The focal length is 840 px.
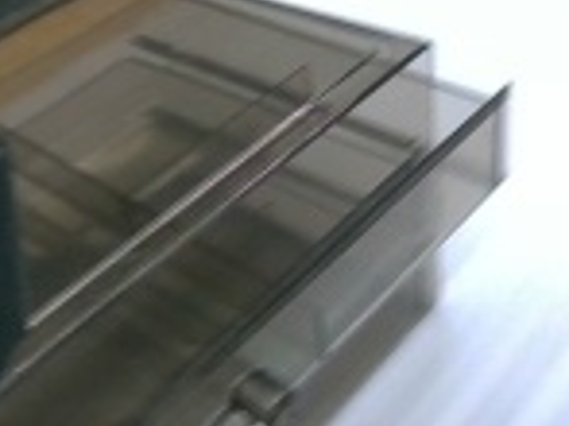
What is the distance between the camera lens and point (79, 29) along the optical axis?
0.976ft

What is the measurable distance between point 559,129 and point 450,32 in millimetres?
97

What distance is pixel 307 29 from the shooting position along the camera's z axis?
0.806 feet

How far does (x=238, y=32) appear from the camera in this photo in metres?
0.269

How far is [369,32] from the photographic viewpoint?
236 mm

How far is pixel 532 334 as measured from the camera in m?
0.280

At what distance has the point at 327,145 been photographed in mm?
213

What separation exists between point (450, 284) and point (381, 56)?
107mm

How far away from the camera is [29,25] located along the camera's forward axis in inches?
11.24

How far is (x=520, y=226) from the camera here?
1.046 feet

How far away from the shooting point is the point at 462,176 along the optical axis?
0.220 m

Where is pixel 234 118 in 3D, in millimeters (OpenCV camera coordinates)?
(-17, -32, 287)

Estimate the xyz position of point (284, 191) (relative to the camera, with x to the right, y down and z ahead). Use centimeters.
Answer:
(0.0, -0.5, 20.7)

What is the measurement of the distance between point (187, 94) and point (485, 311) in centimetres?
12.9

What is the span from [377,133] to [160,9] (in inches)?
4.17

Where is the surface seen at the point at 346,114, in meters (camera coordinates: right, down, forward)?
(0.016, -0.025, 0.210)
